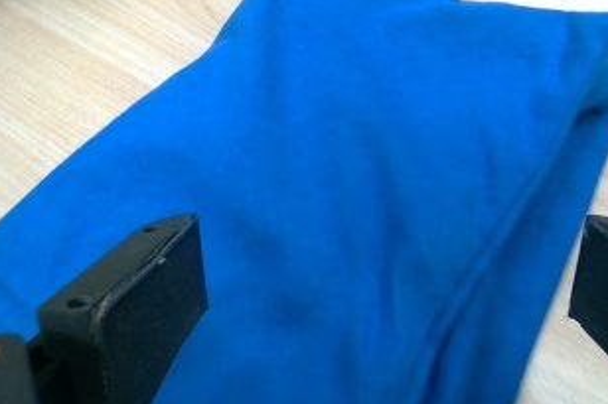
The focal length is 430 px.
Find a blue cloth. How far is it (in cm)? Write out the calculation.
Position in the image: (364, 184)
Edges: (18, 202), (589, 202)
Apparent span = 589 − 18 = 571 px
Actual span ≈ 19.9 cm
Distance = focal length × actual span ÷ apparent span = 430 × 19.9 ÷ 571 = 15.0 cm
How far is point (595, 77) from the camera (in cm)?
17.4
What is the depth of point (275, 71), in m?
0.176
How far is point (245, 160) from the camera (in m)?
0.154
